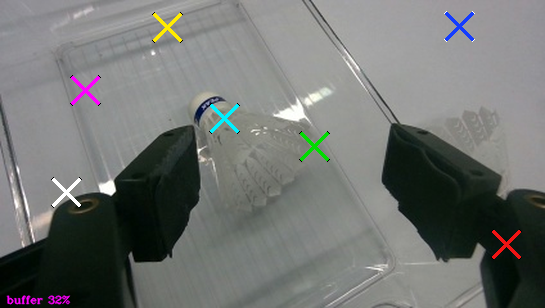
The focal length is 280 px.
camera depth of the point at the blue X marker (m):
0.262
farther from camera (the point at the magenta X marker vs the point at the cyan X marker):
point at the magenta X marker
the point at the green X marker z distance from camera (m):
0.204
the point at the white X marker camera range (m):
0.177
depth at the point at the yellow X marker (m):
0.230
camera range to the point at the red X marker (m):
0.064
